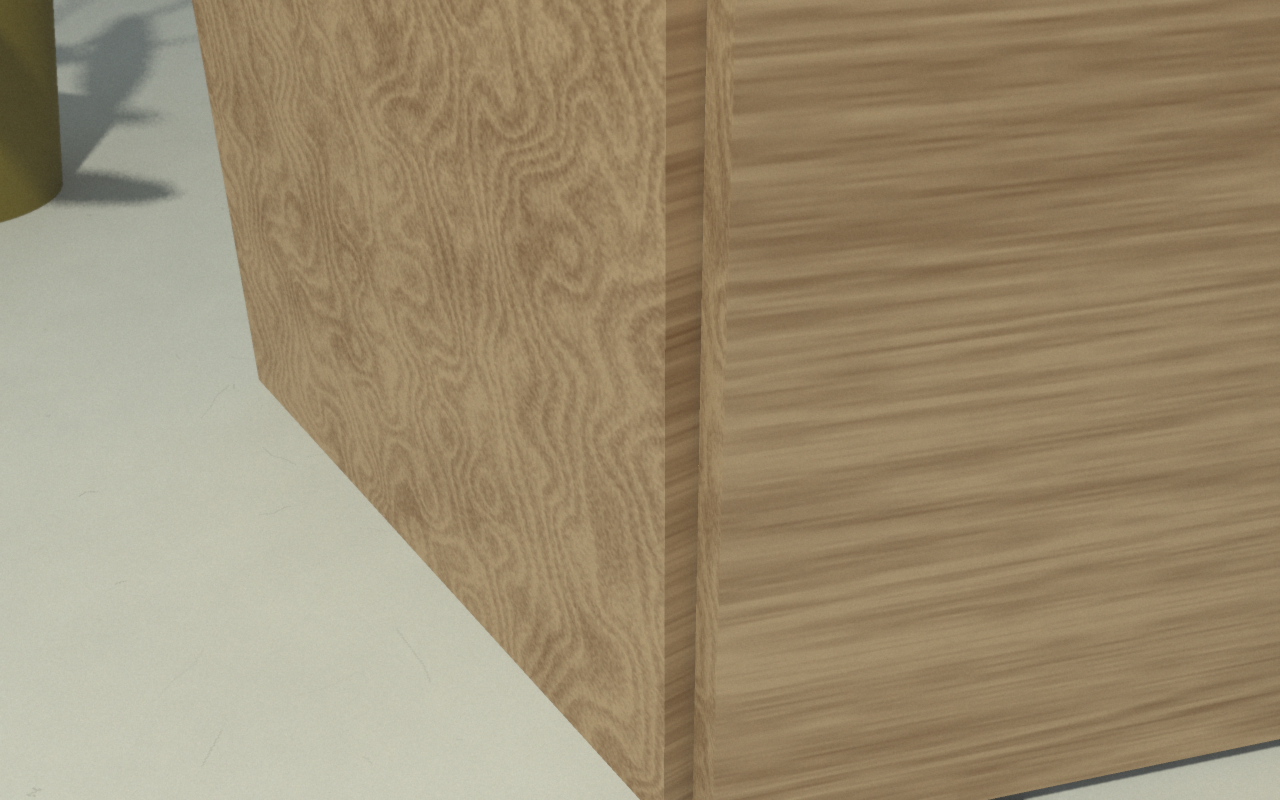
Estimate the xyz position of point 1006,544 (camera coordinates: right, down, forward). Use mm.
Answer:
(66, 26, 252)

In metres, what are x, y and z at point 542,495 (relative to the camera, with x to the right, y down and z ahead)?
(-0.020, 0.020, 0.286)

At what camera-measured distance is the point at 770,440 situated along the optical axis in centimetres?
22.6

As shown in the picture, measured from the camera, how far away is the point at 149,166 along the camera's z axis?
0.594 m

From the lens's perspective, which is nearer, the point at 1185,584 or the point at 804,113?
the point at 804,113

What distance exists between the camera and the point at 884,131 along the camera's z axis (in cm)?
20.2

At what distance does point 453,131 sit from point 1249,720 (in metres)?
0.207

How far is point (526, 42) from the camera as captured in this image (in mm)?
234

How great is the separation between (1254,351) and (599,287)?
11.5cm

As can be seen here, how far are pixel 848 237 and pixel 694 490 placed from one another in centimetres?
5.9

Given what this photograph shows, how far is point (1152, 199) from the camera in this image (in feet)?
0.722

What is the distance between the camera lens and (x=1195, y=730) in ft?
0.962

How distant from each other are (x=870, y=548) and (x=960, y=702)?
48 mm

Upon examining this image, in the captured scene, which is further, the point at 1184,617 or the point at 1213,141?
the point at 1184,617

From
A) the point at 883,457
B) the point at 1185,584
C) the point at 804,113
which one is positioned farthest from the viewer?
the point at 1185,584

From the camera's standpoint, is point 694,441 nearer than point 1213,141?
No

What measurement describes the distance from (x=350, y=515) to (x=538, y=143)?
6.67 inches

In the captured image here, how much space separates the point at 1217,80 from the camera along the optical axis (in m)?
0.212

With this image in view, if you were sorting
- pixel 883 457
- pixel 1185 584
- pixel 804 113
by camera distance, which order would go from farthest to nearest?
1. pixel 1185 584
2. pixel 883 457
3. pixel 804 113

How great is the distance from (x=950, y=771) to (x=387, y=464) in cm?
16.3

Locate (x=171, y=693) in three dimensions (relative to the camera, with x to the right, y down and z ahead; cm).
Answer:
(-10.8, 6.8, 32.1)

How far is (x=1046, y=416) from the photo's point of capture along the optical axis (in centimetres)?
23.8

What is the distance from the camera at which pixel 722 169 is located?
20.4 centimetres
